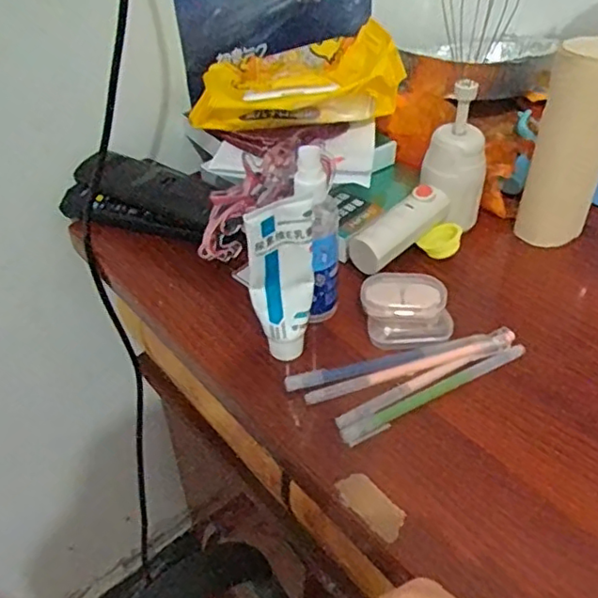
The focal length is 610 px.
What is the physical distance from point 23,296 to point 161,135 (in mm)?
228

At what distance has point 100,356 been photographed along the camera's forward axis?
78.8 cm

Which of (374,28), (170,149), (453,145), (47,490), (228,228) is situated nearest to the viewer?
(228,228)

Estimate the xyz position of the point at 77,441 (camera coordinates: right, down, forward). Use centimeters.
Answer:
(-30.3, 19.5, 83.6)

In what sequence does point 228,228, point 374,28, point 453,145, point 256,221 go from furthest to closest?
1. point 374,28
2. point 453,145
3. point 228,228
4. point 256,221

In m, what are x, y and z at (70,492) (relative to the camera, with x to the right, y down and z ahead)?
(-0.323, 0.272, 0.862)

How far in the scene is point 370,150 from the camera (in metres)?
0.564

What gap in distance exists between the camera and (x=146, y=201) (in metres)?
0.557

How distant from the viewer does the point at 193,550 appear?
0.744m

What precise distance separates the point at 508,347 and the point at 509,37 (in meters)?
0.466

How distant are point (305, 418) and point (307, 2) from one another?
49.7 centimetres

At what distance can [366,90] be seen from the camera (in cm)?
56.1

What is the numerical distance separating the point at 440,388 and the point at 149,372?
0.452 metres

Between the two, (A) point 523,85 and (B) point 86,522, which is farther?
(B) point 86,522

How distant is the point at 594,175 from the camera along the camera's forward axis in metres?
0.504

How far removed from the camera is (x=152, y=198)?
56.0cm

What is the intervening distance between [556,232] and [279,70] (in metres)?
0.317

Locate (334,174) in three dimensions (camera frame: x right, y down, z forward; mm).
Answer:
(30, -106, 515)

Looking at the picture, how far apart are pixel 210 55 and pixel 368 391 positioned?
0.413 metres

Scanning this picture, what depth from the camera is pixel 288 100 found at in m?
0.565

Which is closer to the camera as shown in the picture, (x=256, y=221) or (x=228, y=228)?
(x=256, y=221)

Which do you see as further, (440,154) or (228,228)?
(440,154)

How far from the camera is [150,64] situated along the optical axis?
588mm
